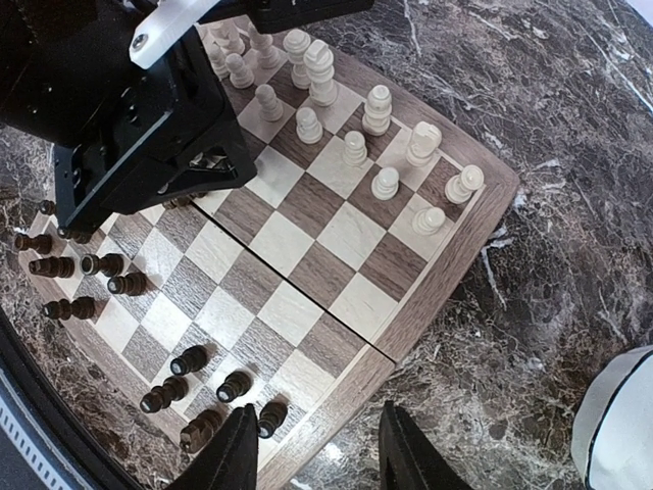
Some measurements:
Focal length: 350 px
depth from camera for the spot at (594,245)
A: 213 mm B: 384 mm
A: 213 mm

ok so the spot at (82,134) and the spot at (424,291), which one is further away from the camera in this shot
A: the spot at (82,134) B: the spot at (424,291)
B: the spot at (424,291)

Taking depth into account, what's the distance between the spot at (328,153) and the spot at (207,244)?
A: 94 mm B: 190 mm
A: 94 mm

Can you tell how far the spot at (207,244) is from the camera?
A: 48 mm B: 22 mm C: 213 mm D: 101 mm
C: 213 mm

Please tell me the depth of the spot at (328,153) as seen from the camera.
A: 112 mm B: 211 mm
B: 211 mm

Could you estimate how far the spot at (314,420) is from the camera?
A: 199 mm B: 293 mm
A: 199 mm

Depth to the spot at (397,150), please.
A: 117 mm B: 67 mm C: 38 mm D: 207 mm
D: 207 mm

